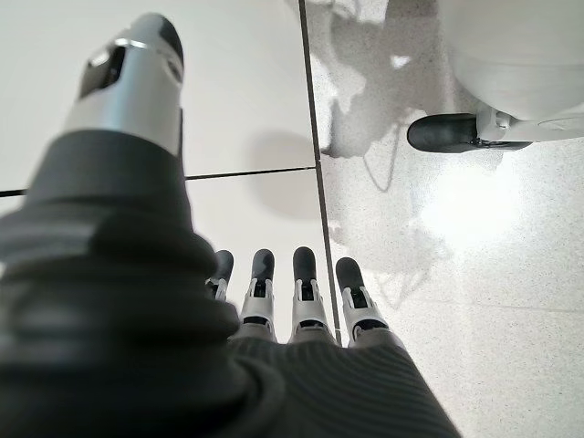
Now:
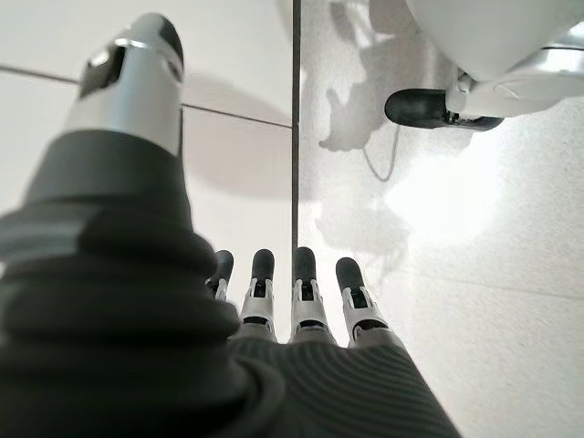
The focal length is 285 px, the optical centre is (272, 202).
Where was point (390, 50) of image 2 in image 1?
[405, 80]
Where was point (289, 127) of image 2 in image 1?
[313, 167]
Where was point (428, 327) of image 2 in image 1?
[487, 359]
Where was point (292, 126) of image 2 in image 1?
[316, 166]
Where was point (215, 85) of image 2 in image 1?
[245, 145]
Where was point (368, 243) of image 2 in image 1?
[408, 273]
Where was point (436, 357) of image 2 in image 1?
[500, 391]
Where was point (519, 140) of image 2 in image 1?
[556, 154]
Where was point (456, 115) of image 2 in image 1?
[487, 140]
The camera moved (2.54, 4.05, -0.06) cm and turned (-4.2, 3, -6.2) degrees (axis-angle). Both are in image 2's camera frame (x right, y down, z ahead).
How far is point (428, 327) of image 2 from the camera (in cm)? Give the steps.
Same point in image 1: (487, 359)
Lens distortion: too large to triangulate
Depth by eye ≈ 61.3 cm
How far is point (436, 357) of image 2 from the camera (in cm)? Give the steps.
Same point in image 1: (500, 391)
Lens distortion: too large to triangulate
Depth by eye ≈ 62.0 cm
